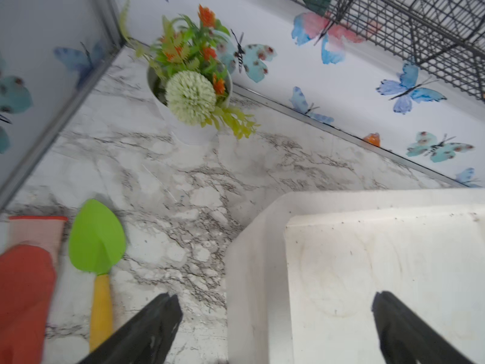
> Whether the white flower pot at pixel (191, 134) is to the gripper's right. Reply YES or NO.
NO
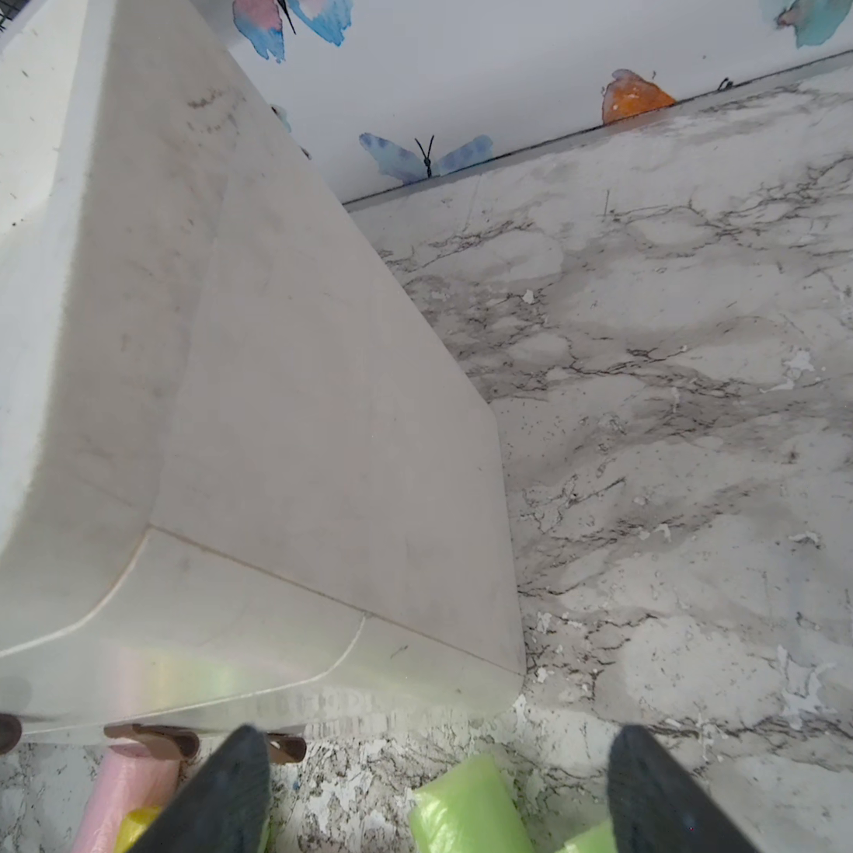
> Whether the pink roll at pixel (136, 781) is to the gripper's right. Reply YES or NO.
NO
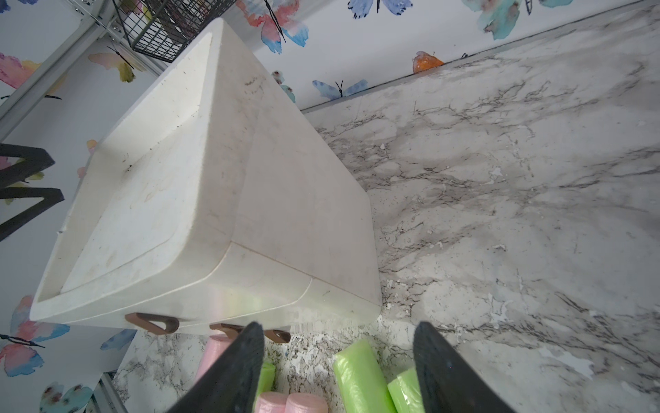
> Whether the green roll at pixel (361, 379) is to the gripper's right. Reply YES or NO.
YES
